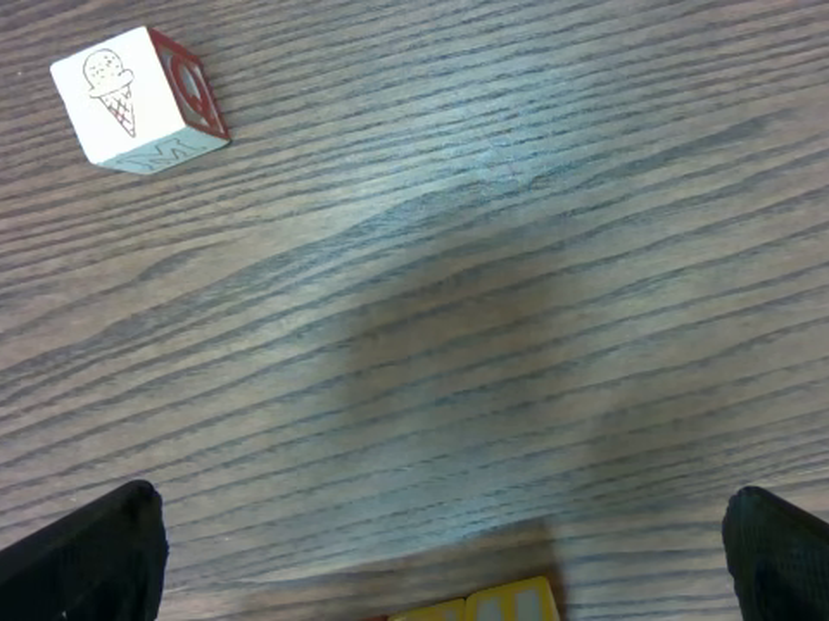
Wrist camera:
How wide does the hand have to open to take the cream cube located at 135,88?
A. 27 mm
B. 41 mm
=> B
What's the z-distance of the cream cube located at 135,88 from the camera?
A. 283 mm
B. 152 mm
=> B
